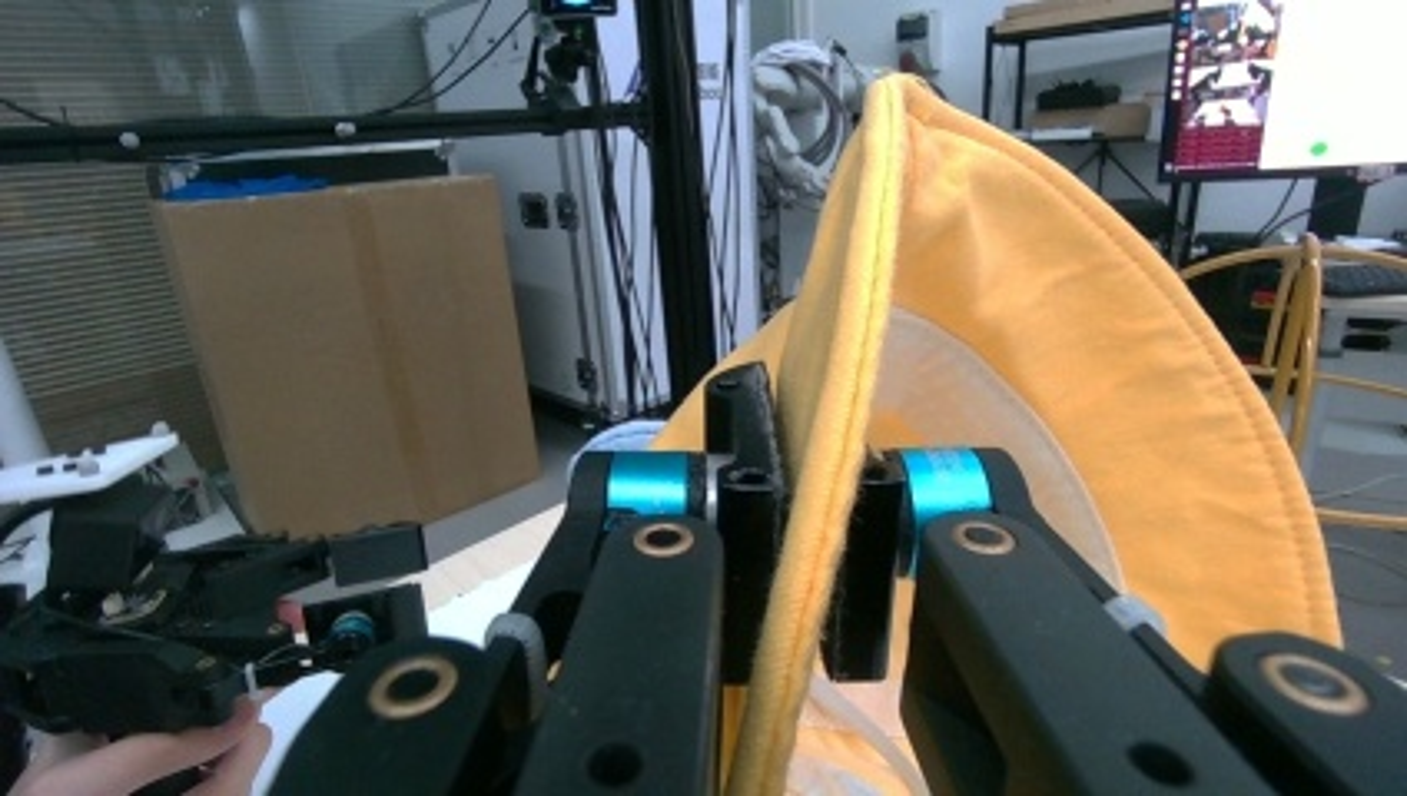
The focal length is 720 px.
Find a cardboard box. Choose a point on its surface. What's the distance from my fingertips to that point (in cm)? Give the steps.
Where the fingertips would meet: pixel (761, 438), depth ≈ 11.2 cm
Cardboard box: pixel (343, 290), depth ≈ 158.8 cm
Ahead = object depth - fingertip depth = 158.8 - 11.2 = 147.6 cm
Right of the fingertips ≈ -80.6 cm
Down from the fingertips ≈ -24.2 cm
Total distance = √(ahead² + right² + down²) = √(147.6² + (-80.6)² + (-24.2)²) = 169.9 cm
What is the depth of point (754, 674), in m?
0.072
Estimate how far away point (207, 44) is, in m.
2.253
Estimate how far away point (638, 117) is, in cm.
128.5
